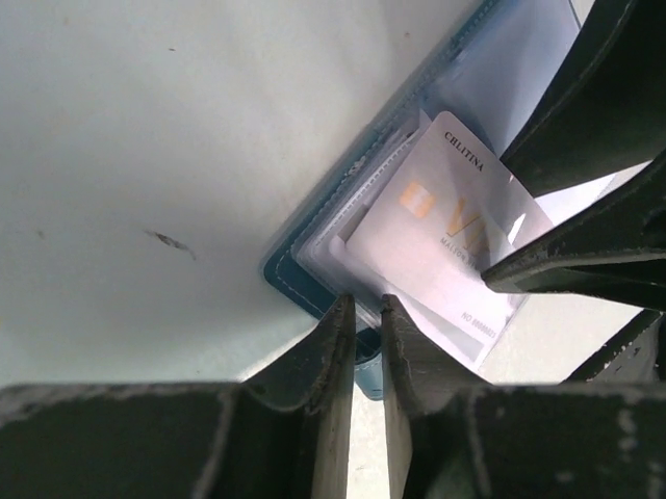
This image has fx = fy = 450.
The small dark scuff near (169, 241) has a depth from the camera of 4.9 inches.
From the small dark scuff near (169, 241) to the surface at (122, 336) it is 1.1 inches.
Between the surface at (122, 336) and the surface at (15, 128), the one lying at greater depth is the surface at (122, 336).
The distance separating the surface at (421, 84) and the surface at (551, 276) is roughly 3.0 inches.
The 3D distance between the surface at (438, 112) and the surface at (242, 157) comes to 2.8 inches.
The distance from the surface at (350, 209) to the surface at (15, 128) is 3.3 inches.
The distance from the camera to the surface at (438, 112) comes out to 6.1 inches.
Between the surface at (421, 84) and the surface at (242, 157), the one closer to the camera is the surface at (242, 157).
